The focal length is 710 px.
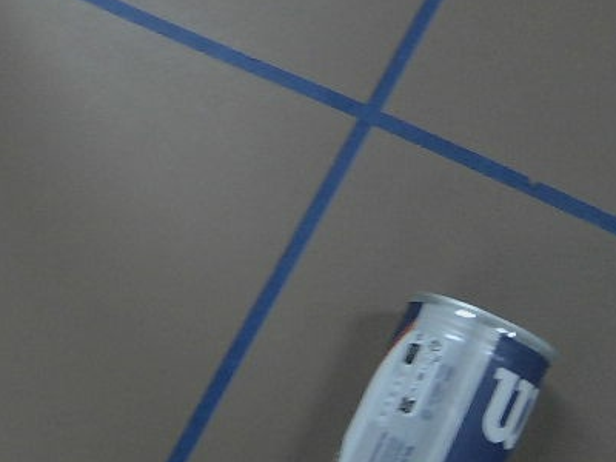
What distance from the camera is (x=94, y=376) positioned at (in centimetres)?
37.0

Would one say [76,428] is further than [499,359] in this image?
Yes

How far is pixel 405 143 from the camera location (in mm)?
391

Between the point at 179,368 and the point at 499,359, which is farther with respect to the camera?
the point at 179,368

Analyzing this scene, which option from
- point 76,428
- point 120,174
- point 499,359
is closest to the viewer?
point 499,359

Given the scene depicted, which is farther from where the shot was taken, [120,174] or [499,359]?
[120,174]

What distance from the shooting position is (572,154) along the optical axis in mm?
388

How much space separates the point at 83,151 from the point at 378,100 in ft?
0.546

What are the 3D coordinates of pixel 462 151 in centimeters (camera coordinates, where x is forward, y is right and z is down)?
(38.9, 8.2, -4.2)

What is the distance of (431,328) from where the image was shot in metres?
0.312

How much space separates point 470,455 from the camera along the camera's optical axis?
29.9 centimetres

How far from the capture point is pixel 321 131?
394 millimetres

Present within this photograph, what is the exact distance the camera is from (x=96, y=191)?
0.390m

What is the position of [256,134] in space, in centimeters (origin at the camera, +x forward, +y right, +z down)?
(39.4, -2.9, -5.3)

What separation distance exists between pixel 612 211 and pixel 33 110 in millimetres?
321

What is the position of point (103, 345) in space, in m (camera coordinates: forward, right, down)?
(0.373, -0.108, 0.061)

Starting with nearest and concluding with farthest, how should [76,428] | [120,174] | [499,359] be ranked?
[499,359] < [76,428] < [120,174]

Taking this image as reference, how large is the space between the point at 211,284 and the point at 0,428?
134 mm

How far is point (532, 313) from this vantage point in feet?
1.219

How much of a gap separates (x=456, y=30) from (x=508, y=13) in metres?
0.030

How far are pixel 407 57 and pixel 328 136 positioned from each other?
6.3 cm

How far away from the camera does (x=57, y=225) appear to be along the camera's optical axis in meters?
0.387

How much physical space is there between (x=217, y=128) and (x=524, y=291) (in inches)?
7.25
